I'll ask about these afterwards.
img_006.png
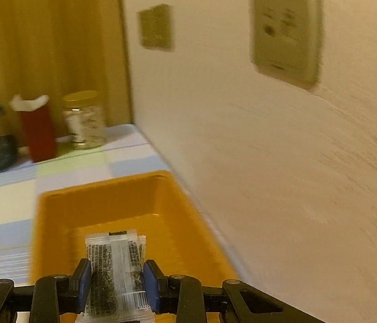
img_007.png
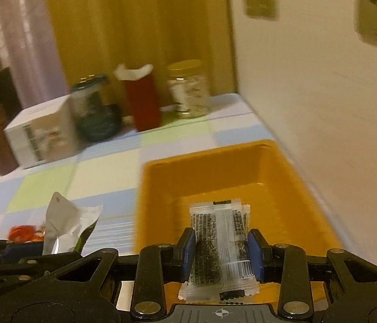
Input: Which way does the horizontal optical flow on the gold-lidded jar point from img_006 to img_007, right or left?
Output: right
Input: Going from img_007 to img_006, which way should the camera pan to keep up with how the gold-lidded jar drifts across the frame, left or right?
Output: left
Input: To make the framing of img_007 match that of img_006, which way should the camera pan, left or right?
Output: right
